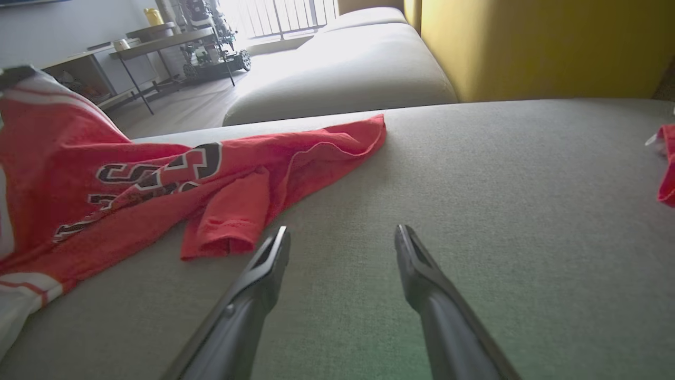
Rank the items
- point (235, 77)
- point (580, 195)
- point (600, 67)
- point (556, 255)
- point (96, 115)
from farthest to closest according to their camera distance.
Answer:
point (235, 77) > point (600, 67) > point (96, 115) > point (580, 195) > point (556, 255)

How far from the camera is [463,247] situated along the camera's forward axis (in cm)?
17.0

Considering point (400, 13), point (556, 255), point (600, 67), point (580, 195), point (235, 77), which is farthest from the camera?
point (235, 77)

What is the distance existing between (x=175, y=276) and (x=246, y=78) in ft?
9.091

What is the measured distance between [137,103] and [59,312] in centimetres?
302.8

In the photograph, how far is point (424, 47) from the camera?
85.6cm

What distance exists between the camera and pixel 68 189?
22.3 cm

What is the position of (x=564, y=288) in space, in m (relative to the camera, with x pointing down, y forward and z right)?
(0.044, 0.142, 0.126)

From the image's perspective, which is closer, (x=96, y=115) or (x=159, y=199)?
(x=159, y=199)

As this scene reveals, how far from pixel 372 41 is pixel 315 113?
0.505 meters

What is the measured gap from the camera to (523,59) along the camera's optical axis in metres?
0.429

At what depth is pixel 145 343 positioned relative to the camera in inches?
6.32

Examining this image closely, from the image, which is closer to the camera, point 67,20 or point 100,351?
point 100,351

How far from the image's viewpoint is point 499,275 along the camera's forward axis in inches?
6.06

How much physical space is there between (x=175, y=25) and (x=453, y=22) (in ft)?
10.364

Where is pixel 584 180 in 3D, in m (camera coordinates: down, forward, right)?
(-0.024, 0.200, 0.194)

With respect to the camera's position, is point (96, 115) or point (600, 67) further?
point (600, 67)

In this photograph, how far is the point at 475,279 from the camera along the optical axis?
0.505 feet

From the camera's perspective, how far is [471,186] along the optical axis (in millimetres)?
213

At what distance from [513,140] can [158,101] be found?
2913 millimetres

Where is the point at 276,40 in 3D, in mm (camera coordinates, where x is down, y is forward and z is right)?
(-2310, 3500, -853)

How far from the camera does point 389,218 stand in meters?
0.199

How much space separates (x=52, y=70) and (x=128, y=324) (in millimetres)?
2908
